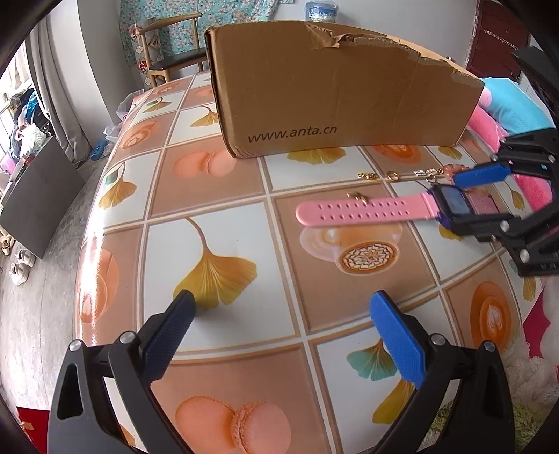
the spot at pixel (183, 298) camera distance: 9.6 cm
the spot at pixel (247, 201) depth value: 14.8 cm
distance from the spot at pixel (137, 289) to the spot at pixel (95, 197): 13.2 cm
lens-to-spot at pixel (95, 197) distance: 15.9 cm
the spot at pixel (388, 78) distance from the spot at pixel (318, 171): 10.1 cm
